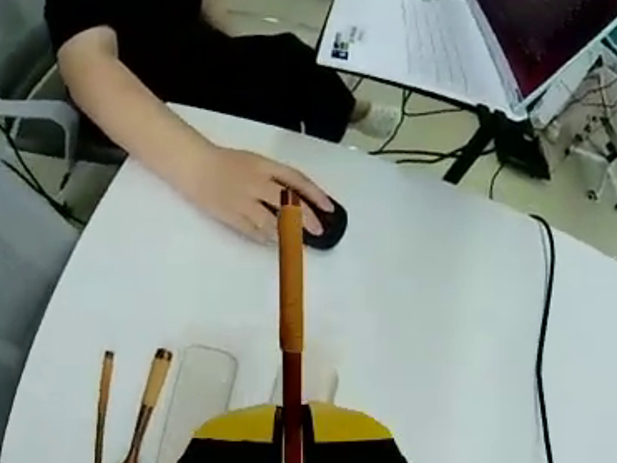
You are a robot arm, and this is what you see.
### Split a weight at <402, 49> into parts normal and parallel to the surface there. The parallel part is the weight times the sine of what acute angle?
3 deg

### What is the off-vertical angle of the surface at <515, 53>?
14 deg

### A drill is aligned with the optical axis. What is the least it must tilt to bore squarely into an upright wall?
61 deg

